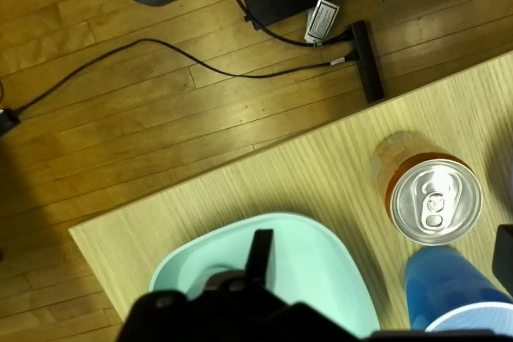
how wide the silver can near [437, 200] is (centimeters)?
5.3 centimetres
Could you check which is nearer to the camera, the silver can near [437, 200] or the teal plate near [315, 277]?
the silver can
